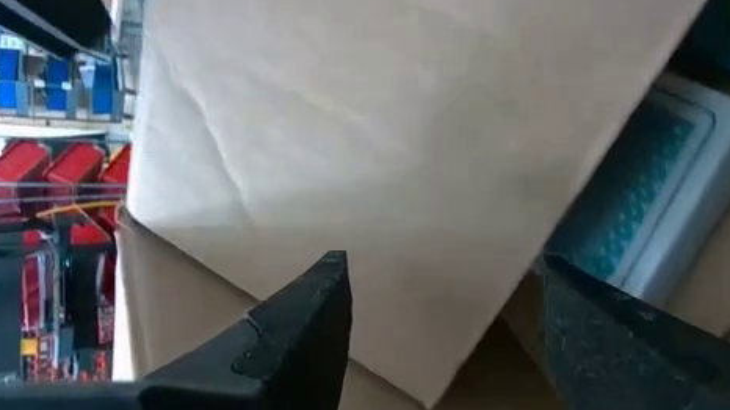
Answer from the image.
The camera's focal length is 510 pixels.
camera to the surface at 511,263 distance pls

12.1 centimetres

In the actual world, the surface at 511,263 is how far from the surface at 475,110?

3.8 centimetres

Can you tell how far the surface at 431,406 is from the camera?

15.1 centimetres

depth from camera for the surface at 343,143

12.9 centimetres

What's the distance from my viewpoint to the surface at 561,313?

9.0 centimetres

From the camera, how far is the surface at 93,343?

234.5 centimetres

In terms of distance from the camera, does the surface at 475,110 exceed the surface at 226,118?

nope

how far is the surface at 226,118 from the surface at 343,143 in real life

3.8 centimetres

